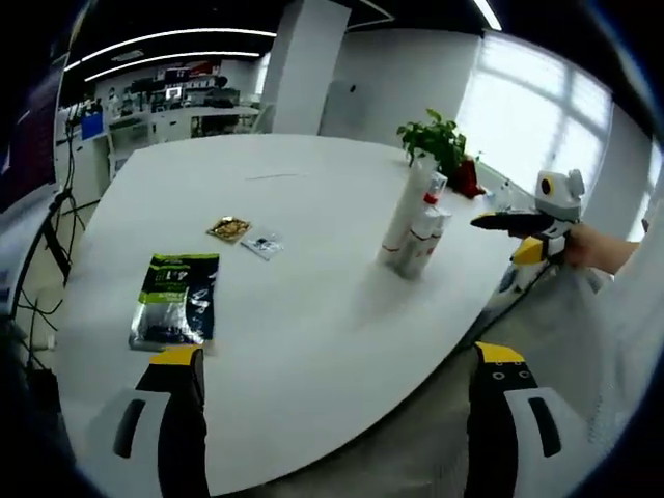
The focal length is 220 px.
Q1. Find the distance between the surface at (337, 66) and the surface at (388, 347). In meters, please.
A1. roughly 4.210 m

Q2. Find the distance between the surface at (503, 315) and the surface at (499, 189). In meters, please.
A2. roughly 1.322 m

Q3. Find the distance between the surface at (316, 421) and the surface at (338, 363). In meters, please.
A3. roughly 0.073 m

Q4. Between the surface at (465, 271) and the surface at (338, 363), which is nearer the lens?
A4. the surface at (338, 363)

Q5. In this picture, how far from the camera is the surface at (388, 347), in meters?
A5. roughly 0.251 m

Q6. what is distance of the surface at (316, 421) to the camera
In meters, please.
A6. roughly 0.164 m

